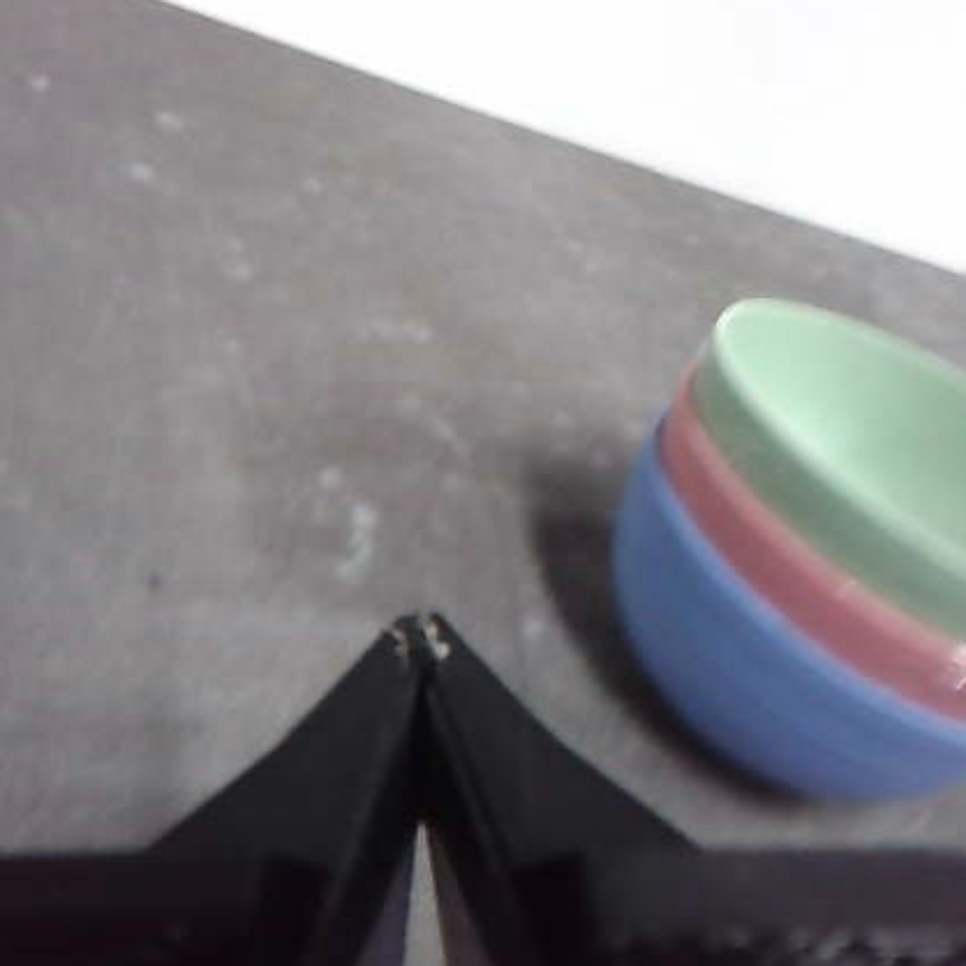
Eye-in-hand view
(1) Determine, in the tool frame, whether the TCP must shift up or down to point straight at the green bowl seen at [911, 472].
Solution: Down.
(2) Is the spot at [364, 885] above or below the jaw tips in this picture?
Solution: Below.
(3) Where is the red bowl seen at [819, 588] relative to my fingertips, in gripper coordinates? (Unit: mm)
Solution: 102 millimeters right, then 58 millimeters down, then 123 millimeters forward.
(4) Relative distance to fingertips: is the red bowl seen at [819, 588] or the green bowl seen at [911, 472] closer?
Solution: The red bowl.
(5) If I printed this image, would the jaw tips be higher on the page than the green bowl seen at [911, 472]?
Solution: No.
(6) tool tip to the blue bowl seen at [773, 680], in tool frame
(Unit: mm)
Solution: 96 millimeters right, then 90 millimeters down, then 131 millimeters forward.
